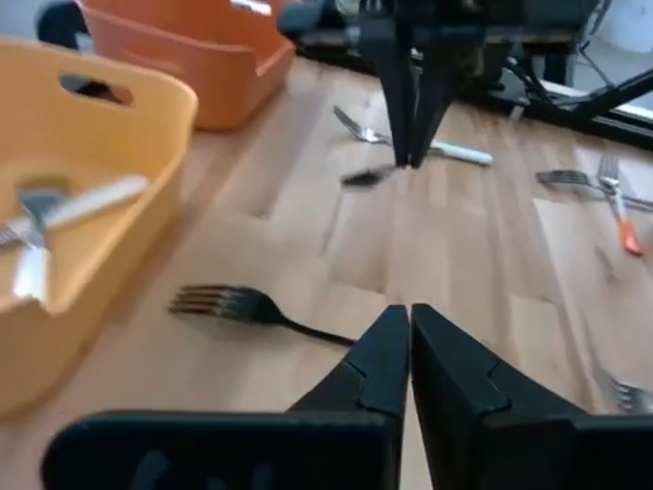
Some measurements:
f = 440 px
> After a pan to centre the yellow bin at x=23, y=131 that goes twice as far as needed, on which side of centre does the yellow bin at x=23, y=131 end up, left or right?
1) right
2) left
1
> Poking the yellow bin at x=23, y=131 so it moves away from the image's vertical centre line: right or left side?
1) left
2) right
2
